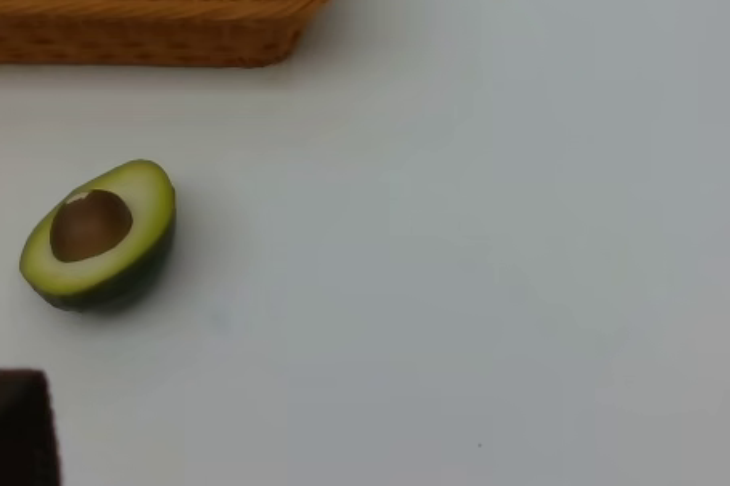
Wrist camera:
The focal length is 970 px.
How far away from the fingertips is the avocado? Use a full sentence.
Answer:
The distance separating the avocado from the fingertips is 33.5 cm.
